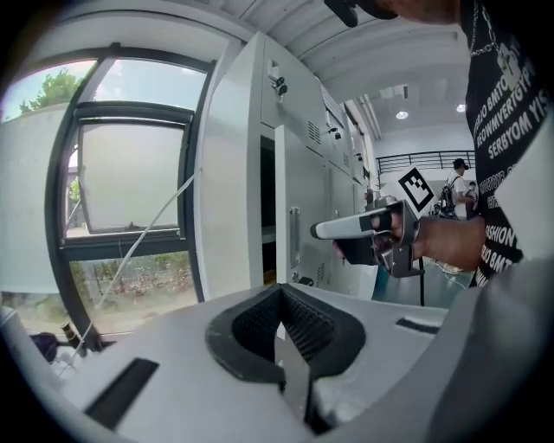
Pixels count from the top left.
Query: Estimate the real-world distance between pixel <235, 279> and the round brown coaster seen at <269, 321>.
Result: Not found
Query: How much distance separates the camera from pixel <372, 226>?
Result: 15.9 cm
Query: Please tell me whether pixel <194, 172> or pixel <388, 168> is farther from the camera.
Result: Pixel <388, 168>
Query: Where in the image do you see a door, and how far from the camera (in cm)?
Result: <305, 216>, 26.9 cm
